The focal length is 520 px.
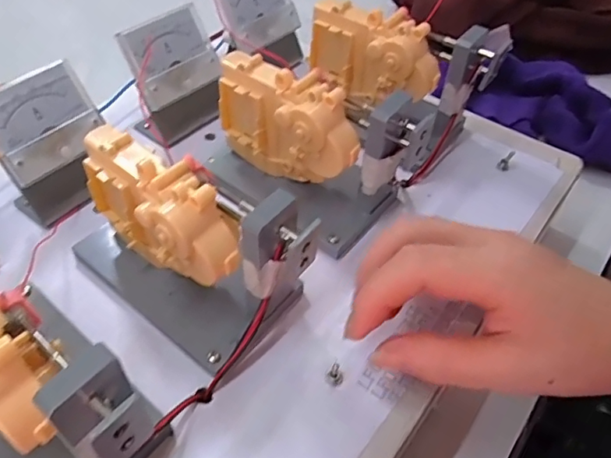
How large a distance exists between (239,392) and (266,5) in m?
0.30

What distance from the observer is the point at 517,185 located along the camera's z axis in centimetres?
36.1

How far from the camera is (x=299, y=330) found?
0.28 meters

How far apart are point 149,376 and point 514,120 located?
391 millimetres

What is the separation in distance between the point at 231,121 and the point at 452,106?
15.1 cm

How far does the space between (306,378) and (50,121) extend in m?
0.21

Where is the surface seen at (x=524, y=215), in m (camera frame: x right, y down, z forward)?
(0.142, -0.009, 0.344)

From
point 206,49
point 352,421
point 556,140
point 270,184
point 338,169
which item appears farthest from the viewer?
point 556,140

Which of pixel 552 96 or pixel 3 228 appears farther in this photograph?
pixel 552 96

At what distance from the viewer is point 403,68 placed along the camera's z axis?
1.107ft

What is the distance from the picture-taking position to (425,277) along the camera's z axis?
8.78 inches

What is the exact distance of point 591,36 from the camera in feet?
1.82

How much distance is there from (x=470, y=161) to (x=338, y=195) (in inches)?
4.20

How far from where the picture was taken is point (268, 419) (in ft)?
0.81

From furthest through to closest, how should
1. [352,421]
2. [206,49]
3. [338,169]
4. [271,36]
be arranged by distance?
[271,36]
[206,49]
[338,169]
[352,421]

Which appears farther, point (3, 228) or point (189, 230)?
point (3, 228)

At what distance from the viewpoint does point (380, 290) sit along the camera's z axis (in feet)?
0.75

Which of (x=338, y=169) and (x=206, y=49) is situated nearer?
(x=338, y=169)

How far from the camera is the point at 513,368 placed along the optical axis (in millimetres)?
227

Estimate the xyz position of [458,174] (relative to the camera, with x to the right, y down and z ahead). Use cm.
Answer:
(10.5, -3.8, 36.2)

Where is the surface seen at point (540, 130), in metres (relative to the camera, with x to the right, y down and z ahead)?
(0.219, -0.093, 0.492)

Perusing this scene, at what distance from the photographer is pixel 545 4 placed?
1.857ft

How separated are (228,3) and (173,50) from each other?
0.208 feet
